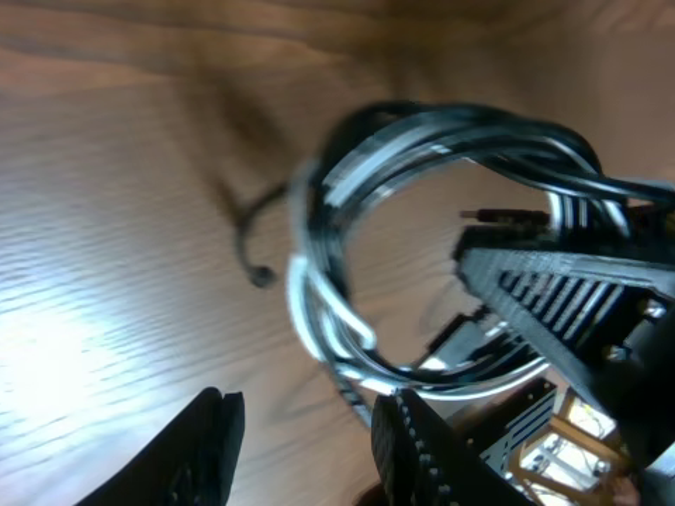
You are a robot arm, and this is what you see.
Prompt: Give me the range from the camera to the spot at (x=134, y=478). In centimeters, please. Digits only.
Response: 5.9

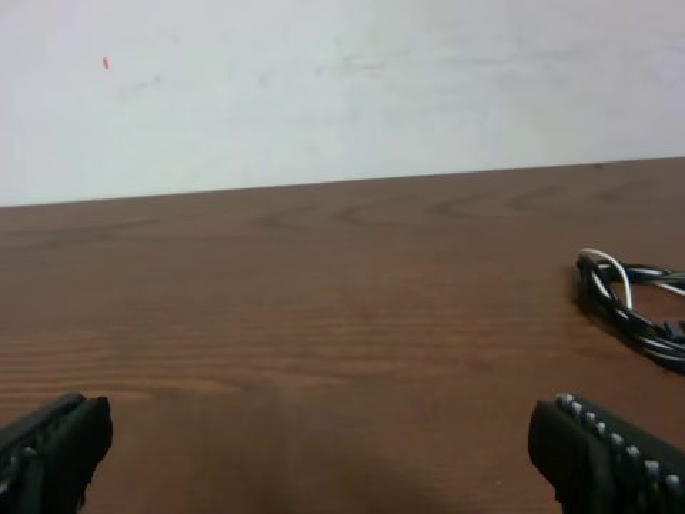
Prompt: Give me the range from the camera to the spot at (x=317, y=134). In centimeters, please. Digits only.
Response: 58.3

